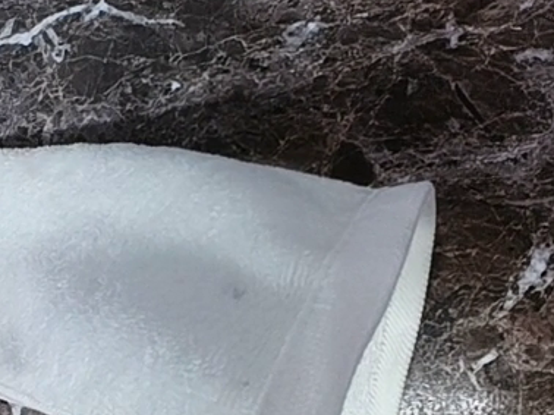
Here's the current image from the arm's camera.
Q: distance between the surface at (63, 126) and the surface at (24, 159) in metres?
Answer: about 0.024 m
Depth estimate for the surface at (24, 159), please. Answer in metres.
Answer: about 0.212 m
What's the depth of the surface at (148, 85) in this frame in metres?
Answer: about 0.203 m
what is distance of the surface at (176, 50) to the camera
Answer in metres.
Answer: about 0.199 m
